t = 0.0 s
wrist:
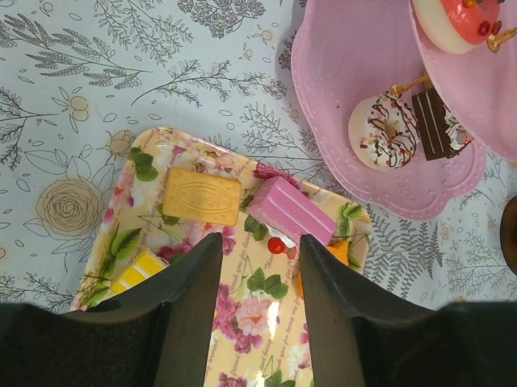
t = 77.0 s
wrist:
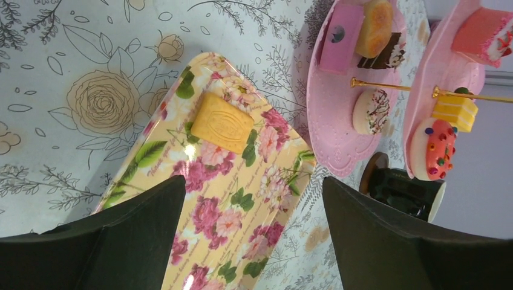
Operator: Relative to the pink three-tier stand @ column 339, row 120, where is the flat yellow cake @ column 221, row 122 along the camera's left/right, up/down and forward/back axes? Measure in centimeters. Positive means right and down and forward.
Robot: -14.1, 1.7, -15.0
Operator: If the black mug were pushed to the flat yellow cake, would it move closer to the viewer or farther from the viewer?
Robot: closer
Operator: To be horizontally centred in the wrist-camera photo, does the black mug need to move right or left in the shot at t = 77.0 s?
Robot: left
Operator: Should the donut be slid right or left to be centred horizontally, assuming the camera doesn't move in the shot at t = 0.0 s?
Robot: left
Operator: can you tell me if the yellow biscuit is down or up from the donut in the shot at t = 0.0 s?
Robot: down
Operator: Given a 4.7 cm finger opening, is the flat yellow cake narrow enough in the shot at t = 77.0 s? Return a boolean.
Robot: true
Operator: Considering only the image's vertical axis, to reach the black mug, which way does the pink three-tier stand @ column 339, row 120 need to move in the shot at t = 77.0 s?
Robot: down
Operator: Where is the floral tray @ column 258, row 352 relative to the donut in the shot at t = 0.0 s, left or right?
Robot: left
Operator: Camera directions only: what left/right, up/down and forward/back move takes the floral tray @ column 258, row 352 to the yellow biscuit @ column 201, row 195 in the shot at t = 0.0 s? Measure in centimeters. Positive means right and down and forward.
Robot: -4.2, -12.4, -1.8
